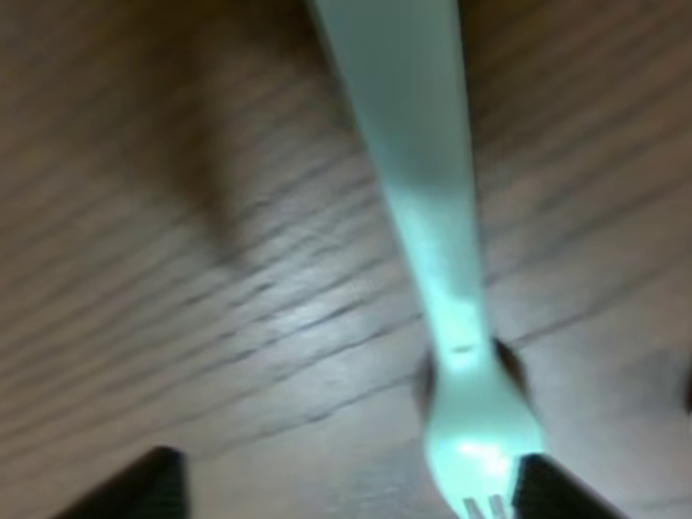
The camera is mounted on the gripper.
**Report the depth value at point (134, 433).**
0.142 m.

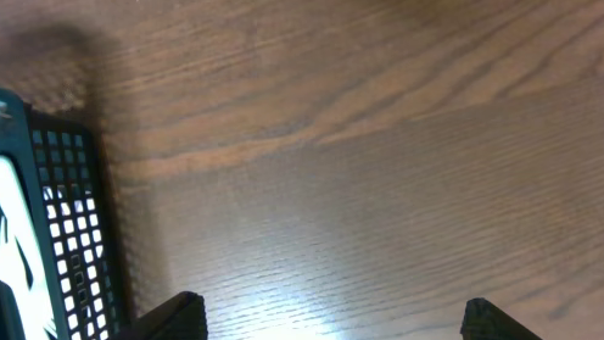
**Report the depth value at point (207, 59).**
0.321 m.

